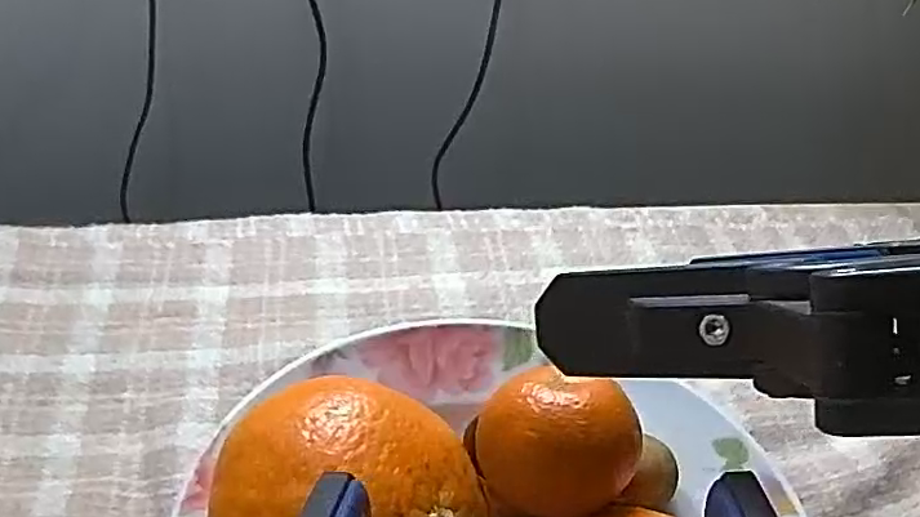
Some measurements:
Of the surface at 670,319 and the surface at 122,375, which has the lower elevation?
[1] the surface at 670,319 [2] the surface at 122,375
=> [2] the surface at 122,375
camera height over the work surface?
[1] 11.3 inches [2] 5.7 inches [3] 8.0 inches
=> [3] 8.0 inches
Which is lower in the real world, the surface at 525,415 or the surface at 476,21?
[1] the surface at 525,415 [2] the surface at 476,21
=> [2] the surface at 476,21
